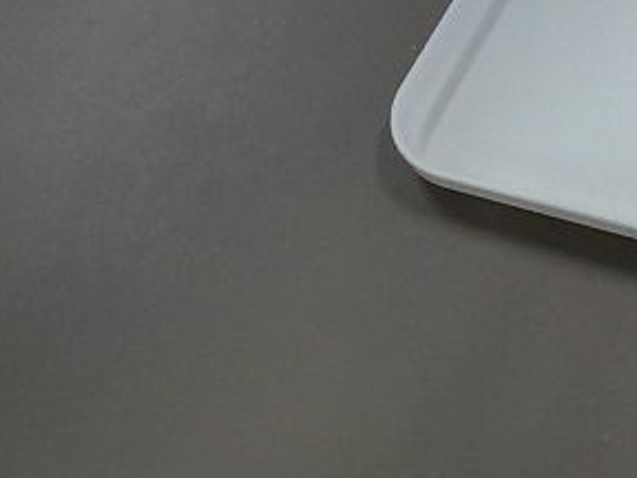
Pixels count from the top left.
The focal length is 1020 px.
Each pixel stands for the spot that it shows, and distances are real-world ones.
Pixel (450, 244) from pixel (540, 333), distance? A rough figure will do.
~5 cm
Depth reading at pixel (450, 244)? A rough figure will do.
Its depth is about 36 cm.
distance pixel (266, 470) and pixel (379, 443)
A rough figure will do.
Around 4 cm, point to point.
Is it pixel (38, 1) or pixel (390, 357) that's farther from the camera?
Pixel (38, 1) is the farther one.
